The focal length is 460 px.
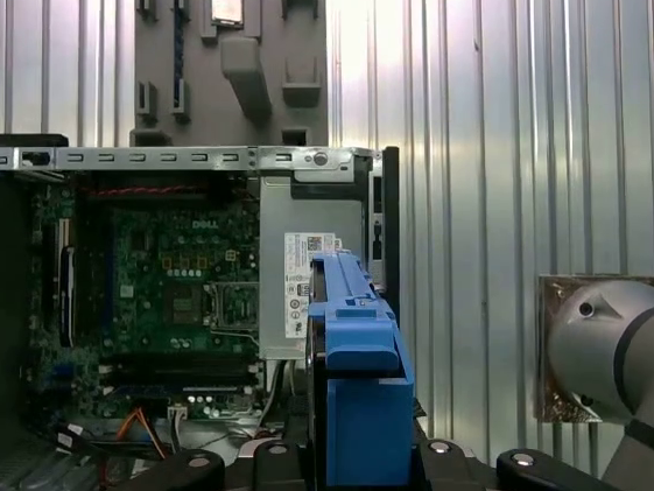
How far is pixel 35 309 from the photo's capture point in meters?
0.47

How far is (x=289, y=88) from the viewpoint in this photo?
464mm

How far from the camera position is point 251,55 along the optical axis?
1.178 ft

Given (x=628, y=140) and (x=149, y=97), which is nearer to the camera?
(x=149, y=97)

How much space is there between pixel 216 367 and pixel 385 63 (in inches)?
14.79

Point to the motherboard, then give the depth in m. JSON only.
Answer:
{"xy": [173, 293], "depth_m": 0.477}

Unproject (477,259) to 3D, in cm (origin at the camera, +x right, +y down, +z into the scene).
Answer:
(16.6, 1.5, 51.3)

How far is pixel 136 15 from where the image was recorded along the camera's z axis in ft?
1.61

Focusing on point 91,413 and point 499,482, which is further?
point 91,413

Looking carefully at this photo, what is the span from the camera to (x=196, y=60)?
0.49 meters

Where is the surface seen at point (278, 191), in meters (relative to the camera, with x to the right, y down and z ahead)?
(-0.036, -0.040, 0.344)

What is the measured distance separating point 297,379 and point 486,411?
0.21 m

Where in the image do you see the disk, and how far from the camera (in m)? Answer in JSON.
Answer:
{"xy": [358, 376], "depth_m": 0.110}

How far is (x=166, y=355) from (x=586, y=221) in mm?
480

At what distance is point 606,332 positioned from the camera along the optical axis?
0.44 meters

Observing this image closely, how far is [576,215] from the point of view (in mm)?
519

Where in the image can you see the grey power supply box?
(301, 282)

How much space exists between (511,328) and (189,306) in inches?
13.72

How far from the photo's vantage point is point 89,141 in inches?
19.56
